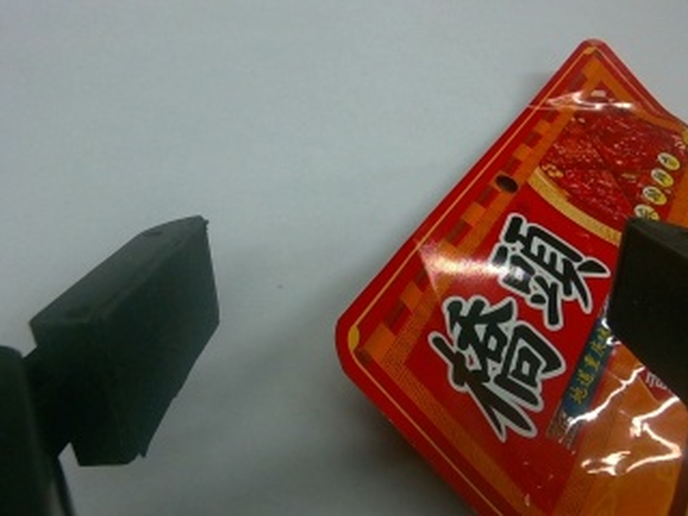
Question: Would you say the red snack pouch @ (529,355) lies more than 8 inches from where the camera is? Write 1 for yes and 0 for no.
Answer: 0

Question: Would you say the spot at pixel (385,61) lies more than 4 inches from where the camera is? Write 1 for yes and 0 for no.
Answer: 1

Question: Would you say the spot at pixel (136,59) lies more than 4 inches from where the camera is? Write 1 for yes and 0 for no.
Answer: 1

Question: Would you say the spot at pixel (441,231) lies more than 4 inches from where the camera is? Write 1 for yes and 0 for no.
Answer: 1

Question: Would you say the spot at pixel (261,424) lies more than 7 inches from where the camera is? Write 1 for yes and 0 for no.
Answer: 0

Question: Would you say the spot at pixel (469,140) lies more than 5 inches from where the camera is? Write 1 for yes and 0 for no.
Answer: 1

